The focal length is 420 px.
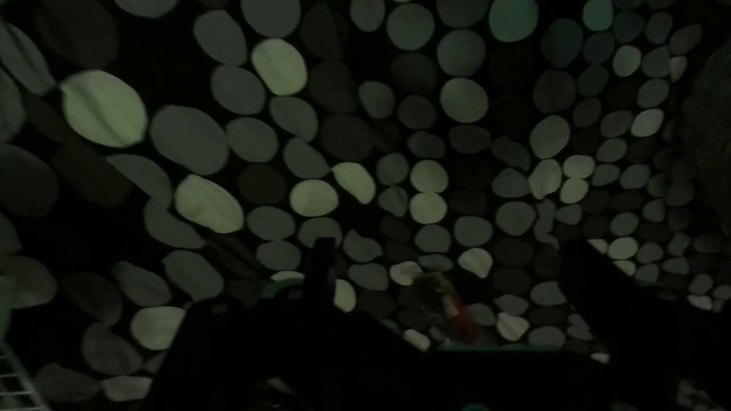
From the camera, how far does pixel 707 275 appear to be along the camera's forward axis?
1.604 ft

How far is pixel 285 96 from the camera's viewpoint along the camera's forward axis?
1.416 ft

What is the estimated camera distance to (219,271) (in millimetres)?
546

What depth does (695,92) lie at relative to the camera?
38.9 centimetres

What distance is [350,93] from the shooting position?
42.6cm

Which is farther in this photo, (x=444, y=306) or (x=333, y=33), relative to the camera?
(x=444, y=306)

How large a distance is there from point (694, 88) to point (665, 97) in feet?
0.08

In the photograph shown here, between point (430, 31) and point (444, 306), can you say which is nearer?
point (430, 31)

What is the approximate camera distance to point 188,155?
0.47 m

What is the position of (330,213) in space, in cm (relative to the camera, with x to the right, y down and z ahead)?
(-4.5, 0.7, 49.9)

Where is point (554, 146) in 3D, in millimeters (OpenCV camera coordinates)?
(193, -63, 434)

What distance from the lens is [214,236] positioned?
0.52 metres

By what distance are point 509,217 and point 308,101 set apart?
25.8cm

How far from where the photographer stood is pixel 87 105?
0.45m

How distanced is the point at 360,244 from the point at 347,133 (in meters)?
0.14

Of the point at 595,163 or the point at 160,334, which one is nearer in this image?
the point at 595,163

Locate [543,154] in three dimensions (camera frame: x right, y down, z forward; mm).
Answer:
(184, -55, 439)

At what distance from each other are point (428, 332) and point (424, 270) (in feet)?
0.35

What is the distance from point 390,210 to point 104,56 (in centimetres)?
33.9

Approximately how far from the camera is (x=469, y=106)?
422 millimetres

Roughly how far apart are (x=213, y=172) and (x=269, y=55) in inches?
5.92
